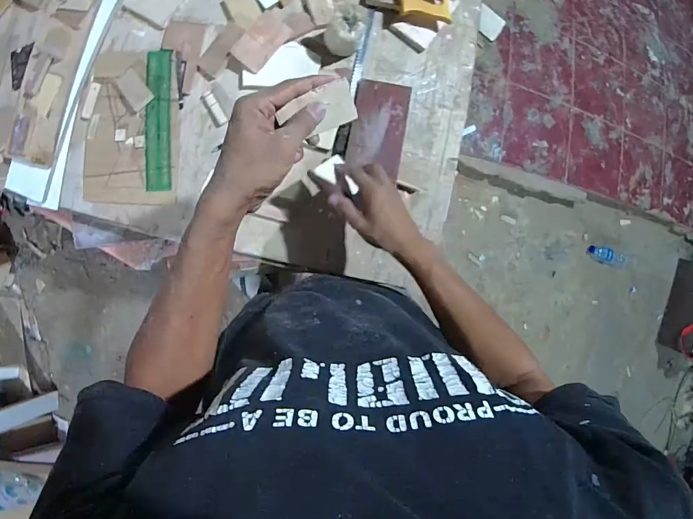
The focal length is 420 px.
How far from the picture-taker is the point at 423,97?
0.727m

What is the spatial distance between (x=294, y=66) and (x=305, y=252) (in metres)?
0.323

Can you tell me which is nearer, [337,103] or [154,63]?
[337,103]

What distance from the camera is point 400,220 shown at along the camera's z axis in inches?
21.08

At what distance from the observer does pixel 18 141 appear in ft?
1.845

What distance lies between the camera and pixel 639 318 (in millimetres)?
1790

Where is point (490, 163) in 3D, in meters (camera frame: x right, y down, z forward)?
(0.514, -0.327, 1.404)

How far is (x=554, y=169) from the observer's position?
1.452 m

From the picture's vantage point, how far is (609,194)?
5.016 ft

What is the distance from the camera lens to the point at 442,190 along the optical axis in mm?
752

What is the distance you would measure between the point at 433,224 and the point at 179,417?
0.574 metres

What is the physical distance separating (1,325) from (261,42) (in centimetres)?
154.1

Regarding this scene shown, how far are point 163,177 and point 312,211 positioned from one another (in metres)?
0.266

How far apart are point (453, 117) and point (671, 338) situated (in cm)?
223.6

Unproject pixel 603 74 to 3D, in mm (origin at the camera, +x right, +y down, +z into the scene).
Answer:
(1120, -737, 1422)

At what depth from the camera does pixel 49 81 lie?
0.567m

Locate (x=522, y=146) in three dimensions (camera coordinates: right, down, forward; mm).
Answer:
(648, -392, 1403)

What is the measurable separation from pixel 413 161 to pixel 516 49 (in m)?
0.987

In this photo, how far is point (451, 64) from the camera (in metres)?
0.725
